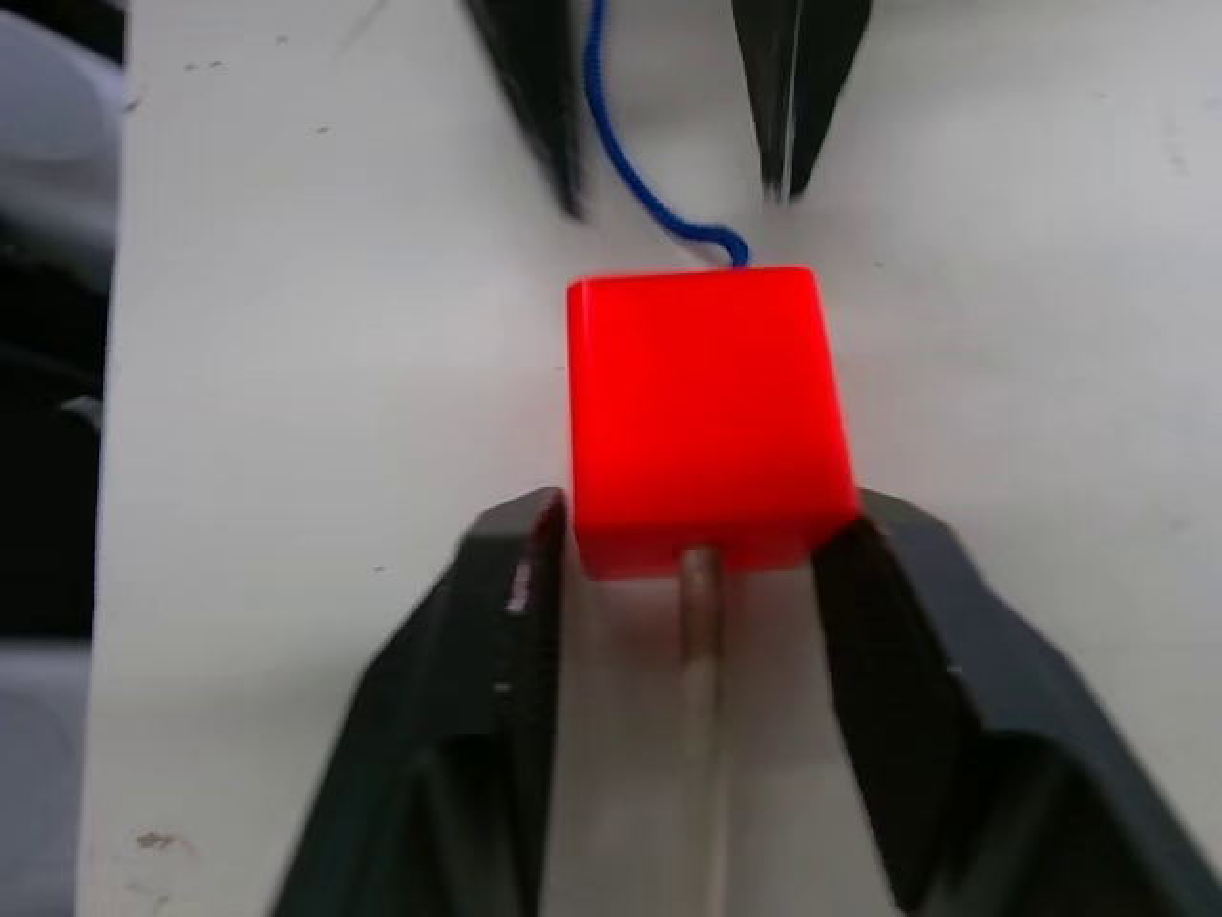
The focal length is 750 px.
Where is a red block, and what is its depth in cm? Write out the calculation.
Location: (701, 411)
Opposite edges: (702, 273), (718, 548)
Apparent size = sqrt((718 - 702)**2 + (548 - 273)**2) = 275 px
Real size ~ 3.1 cm
Depth = focal length * real size / apparent size = 750 * 3.1 / 275 = 8.5 cm
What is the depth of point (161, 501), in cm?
10.1
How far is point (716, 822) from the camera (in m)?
0.083
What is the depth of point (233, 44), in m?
0.125
